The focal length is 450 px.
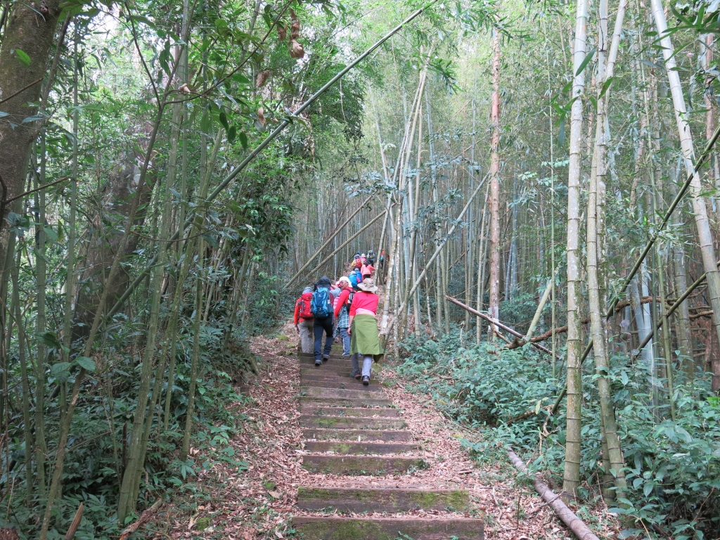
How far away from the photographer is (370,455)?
150 inches

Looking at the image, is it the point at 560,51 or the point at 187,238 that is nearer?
the point at 187,238

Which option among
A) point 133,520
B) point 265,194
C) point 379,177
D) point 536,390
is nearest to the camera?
point 133,520

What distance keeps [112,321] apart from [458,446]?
2.99 meters

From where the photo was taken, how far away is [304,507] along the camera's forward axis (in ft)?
9.72

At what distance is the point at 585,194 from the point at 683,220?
225cm

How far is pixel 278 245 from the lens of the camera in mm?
5758

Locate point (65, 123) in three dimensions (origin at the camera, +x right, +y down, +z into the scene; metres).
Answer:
(-3.32, -1.65, 5.08)

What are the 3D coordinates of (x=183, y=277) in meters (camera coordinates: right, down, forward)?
(-1.07, 0.04, 2.73)

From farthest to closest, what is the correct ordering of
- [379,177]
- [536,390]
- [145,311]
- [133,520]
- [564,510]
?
[379,177] → [536,390] → [145,311] → [564,510] → [133,520]

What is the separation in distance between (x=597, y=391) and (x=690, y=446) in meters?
1.18

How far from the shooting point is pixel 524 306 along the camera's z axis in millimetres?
9797

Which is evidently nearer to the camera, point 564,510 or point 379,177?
point 564,510

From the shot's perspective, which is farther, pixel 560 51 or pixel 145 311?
pixel 560 51

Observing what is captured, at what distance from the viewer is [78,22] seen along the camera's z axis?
191 cm

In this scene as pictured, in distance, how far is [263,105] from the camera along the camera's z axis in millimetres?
1964

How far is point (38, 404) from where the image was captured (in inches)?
80.3

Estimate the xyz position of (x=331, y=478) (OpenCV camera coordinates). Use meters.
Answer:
(-0.22, 1.60, 3.47)

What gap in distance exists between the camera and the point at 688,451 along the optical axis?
8.66 ft

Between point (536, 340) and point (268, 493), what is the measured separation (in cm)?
380

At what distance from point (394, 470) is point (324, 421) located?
3.05 ft

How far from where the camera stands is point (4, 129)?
154 centimetres

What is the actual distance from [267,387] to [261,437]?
116 cm
